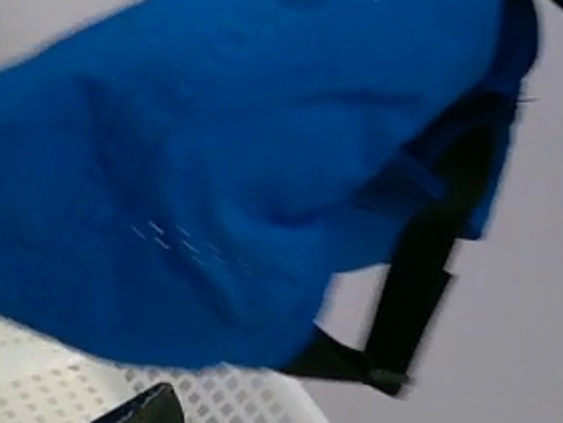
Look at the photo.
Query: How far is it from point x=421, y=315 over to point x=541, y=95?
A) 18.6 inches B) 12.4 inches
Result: B)
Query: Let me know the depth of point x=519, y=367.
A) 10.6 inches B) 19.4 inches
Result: B)
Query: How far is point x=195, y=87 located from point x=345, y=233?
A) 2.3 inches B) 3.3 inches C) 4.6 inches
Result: A)
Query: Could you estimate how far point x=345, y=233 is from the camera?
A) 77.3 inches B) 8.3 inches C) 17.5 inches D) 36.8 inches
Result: B)
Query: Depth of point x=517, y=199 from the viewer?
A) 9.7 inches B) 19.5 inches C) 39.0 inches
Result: B)
